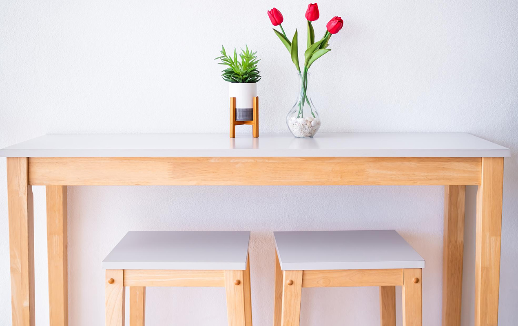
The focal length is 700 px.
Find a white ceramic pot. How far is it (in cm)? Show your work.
Pixel: (243, 99)
Endpoints: (242, 82), (245, 120)
Apparent size = √((245 − 242)² + (120 − 82)²) = 38 px
Physical size ≈ 10.8 cm
Distance = focal length × physical size ÷ apparent size = 700 × 10.8 ÷ 38 = 198.9 cm
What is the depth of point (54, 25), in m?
2.101
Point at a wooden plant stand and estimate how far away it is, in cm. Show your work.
Pixel: (250, 122)
Endpoints: (234, 97), (254, 137)
Apparent size = √((254 − 234)² + (137 − 97)²) = 45 px
Physical size ≈ 12.7 cm
Distance = focal length × physical size ÷ apparent size = 700 × 12.7 ÷ 45 = 197.6 cm
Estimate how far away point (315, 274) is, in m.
1.806
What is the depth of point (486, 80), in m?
2.135
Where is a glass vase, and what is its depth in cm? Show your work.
Pixel: (303, 112)
Endpoints: (303, 72), (303, 137)
Apparent size = 137 − 72 = 65 px
Physical size ≈ 18.5 cm
Distance = focal length × physical size ÷ apparent size = 700 × 18.5 ÷ 65 = 199.2 cm
